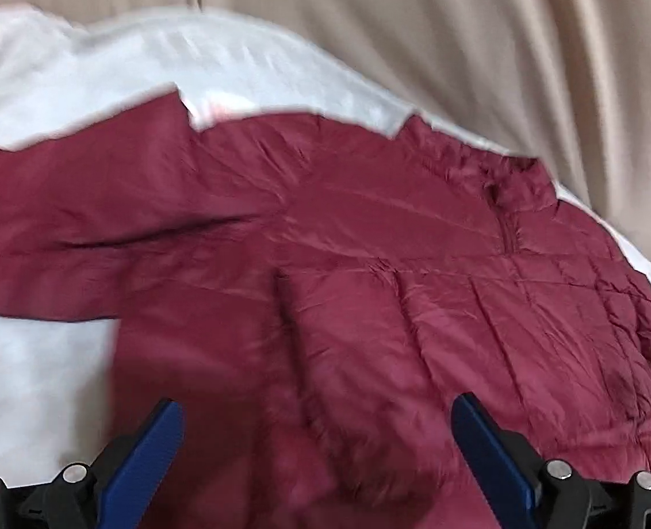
[request] At what distance from the camera does the maroon jacket @ column 373, row 326 appear, in metres? Reply in plain English.
[reply] About 0.200 m.
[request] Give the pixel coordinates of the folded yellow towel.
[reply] I can't answer that: there isn't a folded yellow towel in the photo.
